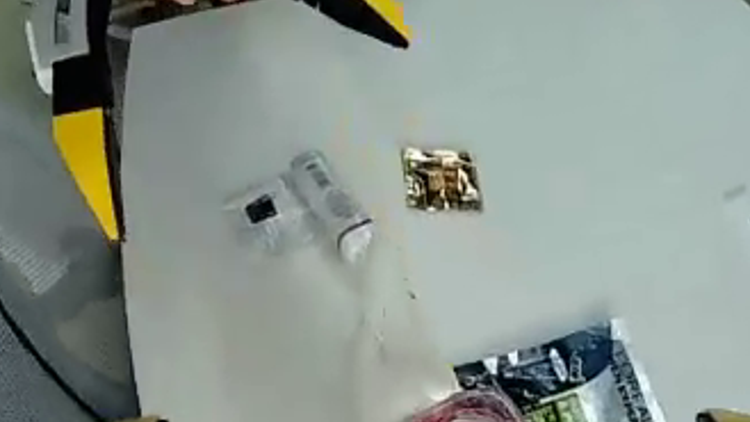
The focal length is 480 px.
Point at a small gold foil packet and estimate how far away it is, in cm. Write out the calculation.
Pixel: (443, 183)
Endpoints: (406, 180), (477, 180)
Apparent size = 477 - 406 = 71 px
Real size ≈ 6.1 cm
Distance from the camera = focal length × real size / apparent size = 480 × 6.1 / 71 = 41.2 cm
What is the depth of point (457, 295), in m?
0.35
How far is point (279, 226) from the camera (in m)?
0.35
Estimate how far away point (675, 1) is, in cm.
74.1
